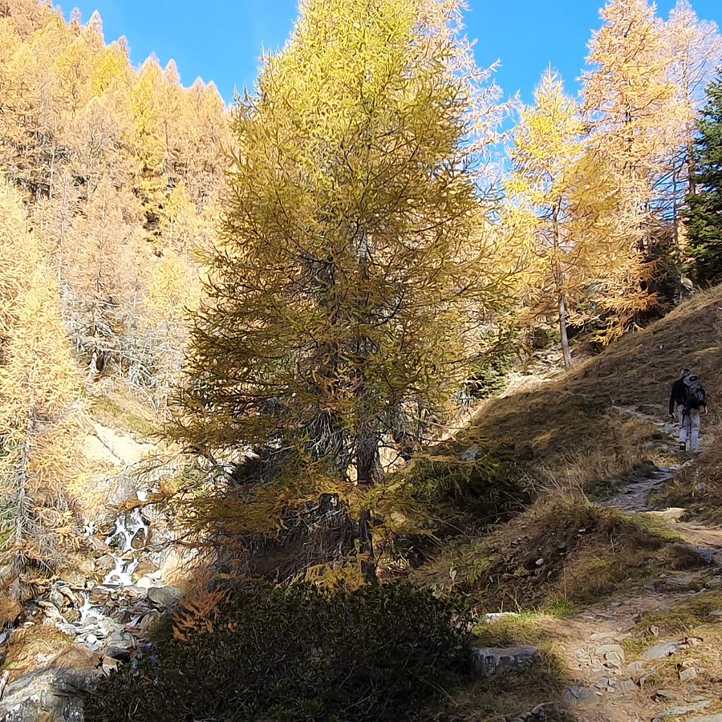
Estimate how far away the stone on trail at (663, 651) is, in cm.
421.7
